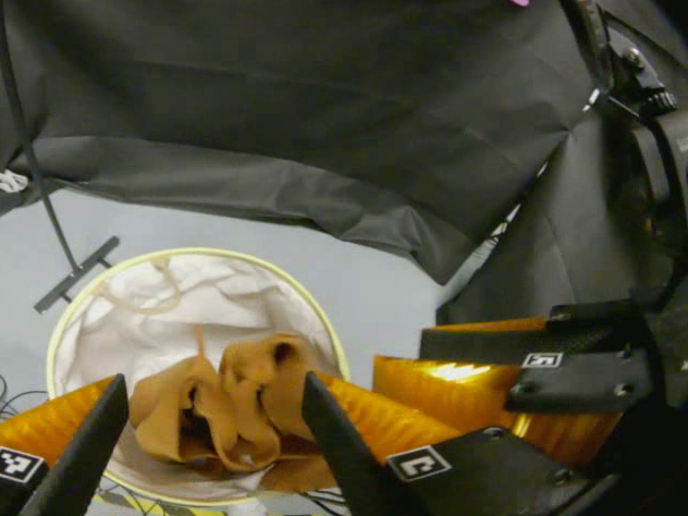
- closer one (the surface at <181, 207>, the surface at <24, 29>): the surface at <24, 29>
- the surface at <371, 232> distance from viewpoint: 114.4 centimetres
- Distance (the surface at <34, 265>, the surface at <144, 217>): 37.3 centimetres
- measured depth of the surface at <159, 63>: 54.4 centimetres
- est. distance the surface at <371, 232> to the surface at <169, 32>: 87.4 centimetres
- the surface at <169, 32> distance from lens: 48.7 centimetres
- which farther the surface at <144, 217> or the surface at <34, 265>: the surface at <144, 217>
